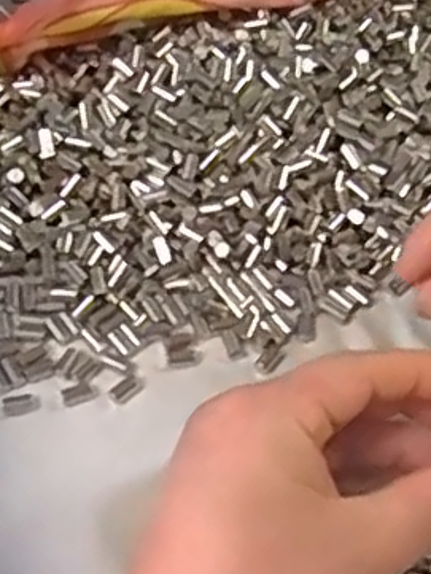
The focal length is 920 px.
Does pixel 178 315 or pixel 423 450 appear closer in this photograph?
pixel 423 450

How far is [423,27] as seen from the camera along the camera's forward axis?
16.84 inches

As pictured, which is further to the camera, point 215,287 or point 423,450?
point 215,287

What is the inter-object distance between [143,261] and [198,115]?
67 mm

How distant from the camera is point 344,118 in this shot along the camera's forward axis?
1.279ft

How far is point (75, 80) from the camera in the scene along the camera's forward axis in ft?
1.295

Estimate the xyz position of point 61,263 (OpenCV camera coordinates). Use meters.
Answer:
(-0.060, -0.010, 0.361)

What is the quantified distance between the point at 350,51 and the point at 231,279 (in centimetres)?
12.6

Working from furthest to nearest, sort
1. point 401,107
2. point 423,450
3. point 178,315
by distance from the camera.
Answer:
point 401,107 > point 178,315 > point 423,450

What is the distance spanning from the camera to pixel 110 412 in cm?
34.4

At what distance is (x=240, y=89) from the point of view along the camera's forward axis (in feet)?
1.273

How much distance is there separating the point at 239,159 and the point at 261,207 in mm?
23

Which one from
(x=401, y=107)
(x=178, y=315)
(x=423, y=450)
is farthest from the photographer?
(x=401, y=107)

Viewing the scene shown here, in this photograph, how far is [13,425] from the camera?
0.336 metres

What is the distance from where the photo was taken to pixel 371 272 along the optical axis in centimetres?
37.7

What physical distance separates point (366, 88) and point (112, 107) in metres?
0.113

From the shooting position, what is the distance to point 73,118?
1.232 feet

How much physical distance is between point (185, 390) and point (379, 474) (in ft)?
0.254

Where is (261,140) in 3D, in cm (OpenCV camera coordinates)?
(1.9, -6.1, 38.4)

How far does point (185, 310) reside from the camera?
362 mm

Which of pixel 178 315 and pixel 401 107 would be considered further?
pixel 401 107

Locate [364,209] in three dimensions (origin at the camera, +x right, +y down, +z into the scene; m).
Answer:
(0.062, -0.032, 0.381)

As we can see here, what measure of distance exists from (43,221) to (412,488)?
0.175 meters
